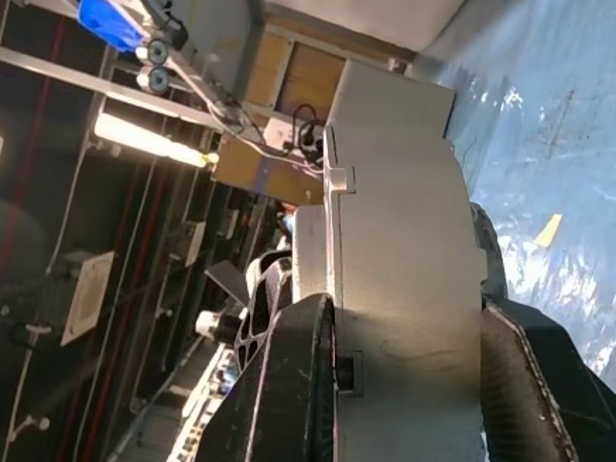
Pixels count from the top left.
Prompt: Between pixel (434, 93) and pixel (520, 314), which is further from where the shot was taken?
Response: Pixel (434, 93)

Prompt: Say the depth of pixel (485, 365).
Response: Approx. 3.5 in

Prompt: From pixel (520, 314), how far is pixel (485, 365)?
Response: Approx. 0.5 in

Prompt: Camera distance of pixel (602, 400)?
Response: Approx. 2.5 in

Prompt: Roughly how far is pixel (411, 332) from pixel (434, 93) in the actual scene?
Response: Approx. 31.9 in

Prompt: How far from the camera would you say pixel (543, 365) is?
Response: Approx. 2.7 in

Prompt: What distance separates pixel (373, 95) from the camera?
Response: Approx. 33.6 in

